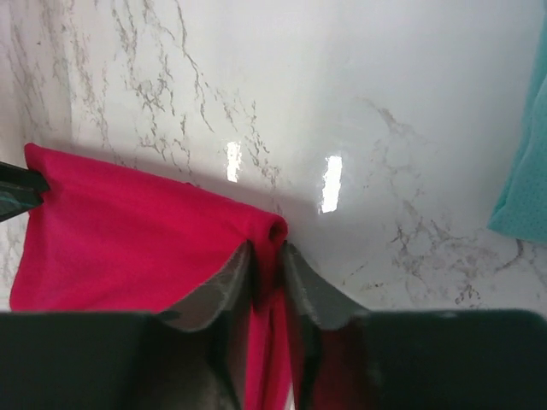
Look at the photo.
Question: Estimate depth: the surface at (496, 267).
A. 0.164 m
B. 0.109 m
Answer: B. 0.109 m

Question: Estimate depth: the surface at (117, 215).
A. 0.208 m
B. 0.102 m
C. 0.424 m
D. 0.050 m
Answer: A. 0.208 m

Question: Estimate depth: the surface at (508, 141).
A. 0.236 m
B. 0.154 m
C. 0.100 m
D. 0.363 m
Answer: C. 0.100 m

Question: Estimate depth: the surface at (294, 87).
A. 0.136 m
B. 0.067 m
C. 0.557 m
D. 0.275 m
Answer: A. 0.136 m

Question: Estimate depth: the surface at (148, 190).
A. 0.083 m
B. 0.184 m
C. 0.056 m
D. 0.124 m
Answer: B. 0.184 m

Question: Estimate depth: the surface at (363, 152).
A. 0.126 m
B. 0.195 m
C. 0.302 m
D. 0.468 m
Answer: A. 0.126 m

